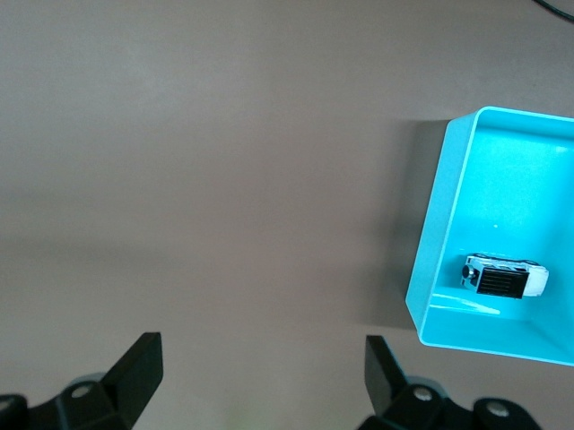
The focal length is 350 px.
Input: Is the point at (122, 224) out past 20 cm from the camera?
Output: Yep
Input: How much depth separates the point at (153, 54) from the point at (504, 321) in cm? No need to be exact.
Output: 7 cm
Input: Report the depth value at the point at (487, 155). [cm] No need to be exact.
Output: 45 cm
